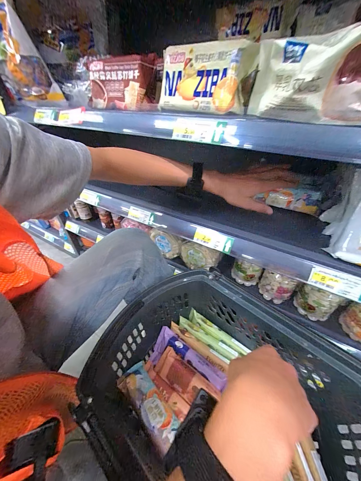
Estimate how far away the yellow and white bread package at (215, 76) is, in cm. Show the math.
Edges: (162, 76), (255, 76)
Physical size ≈ 16.2 cm
Apparent size = 255 - 162 = 93 px
Focal length ≈ 190 px
Depth = focal length * physical size / apparent size = 190 * 16.2 / 93 = 33.1 cm
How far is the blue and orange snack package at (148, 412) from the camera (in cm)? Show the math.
Edges: (126, 371), (172, 442)
Physical size ≈ 18.1 cm
Apparent size = sqrt((172 - 126)^2 + (442 - 371)^2) = 85 px
Depth = focal length * physical size / apparent size = 190 * 18.1 / 85 = 40.5 cm
